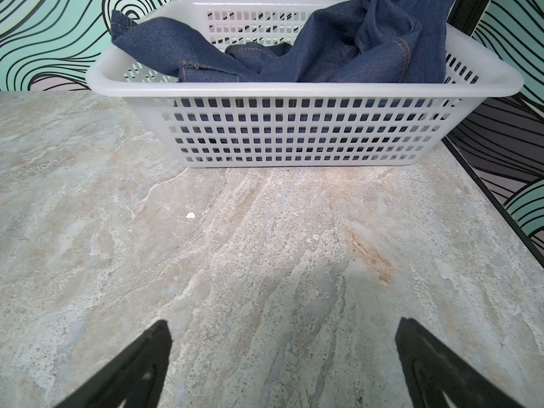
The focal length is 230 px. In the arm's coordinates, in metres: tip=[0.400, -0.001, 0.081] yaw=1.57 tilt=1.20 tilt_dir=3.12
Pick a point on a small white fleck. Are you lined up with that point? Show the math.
Small white fleck: at (190, 215)
Where the gripper would land if it went straight down: (275, 366)
Error right in the picture ≈ -0.085 m
Error up in the picture ≈ 0.113 m
Picture right, in the arm's axes = (cos(yaw), sin(yaw)) = (cos(1.57), sin(1.57)) = (0.001, 1.000)
Picture up, in the arm's axes = (-sin(yaw), cos(yaw)) = (-1.000, 0.001)
Move = error right × picture right + error up × picture up = -0.085 × (0.001, 1.000) + 0.113 × (-1.000, 0.001) = (-0.113, -0.085) m
Target = tip + move = (0.400, -0.001) + (-0.113, -0.085) = (0.287, -0.086) m
Distance to move = √((-0.113)² + (-0.085)²) = 0.141 m
Lined up (within 0.02 m)? 0.141 ≥ 0.02, so no
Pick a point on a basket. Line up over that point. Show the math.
Basket: at (301, 130)
Where the gripper would land if it went straight down: (275, 366)
Error right in the picture ≈ 0.019 m
Error up in the picture ≈ 0.162 m
Picture right, in the arm's axes = (cos(yaw), sin(yaw)) = (cos(1.57), sin(1.57)) = (0.001, 1.000)
Picture up, in the arm's axes = (-sin(yaw), cos(yaw)) = (-1.000, 0.001)
Move = error right × picture right + error up × picture up = 0.019 × (0.001, 1.000) + 0.162 × (-1.000, 0.001) = (-0.162, 0.019) m
Target = tip + move = (0.400, -0.001) + (-0.162, 0.019) = (0.238, 0.018) m
Distance to move = √((-0.162)² + 0.019²) = 0.163 m
Lined up to begin with (within 0.02 m)? 0.163 ≥ 0.02, so no
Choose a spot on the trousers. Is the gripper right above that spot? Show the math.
Trousers: at (336, 46)
Where the gripper would land if it went straight down: (275, 366)
Error right in the picture ≈ 0.067 m
Error up in the picture ≈ 0.302 m
Picture right, in the arm's axes = (cos(yaw), sin(yaw)) = (cos(1.57), sin(1.57)) = (0.001, 1.000)
Picture up, in the arm's axes = (-sin(yaw), cos(yaw)) = (-1.000, 0.001)
Move = error right × picture right + error up × picture up = 0.067 × (0.001, 1.000) + 0.302 × (-1.000, 0.001) = (-0.302, 0.067) m
Target = tip + move = (0.400, -0.001) + (-0.302, 0.067) = (0.098, 0.066) m
Distance to move = √((-0.302)² + 0.067²) = 0.309 m
Lined up (within 0.02 m)? 0.309 ≥ 0.02, so no
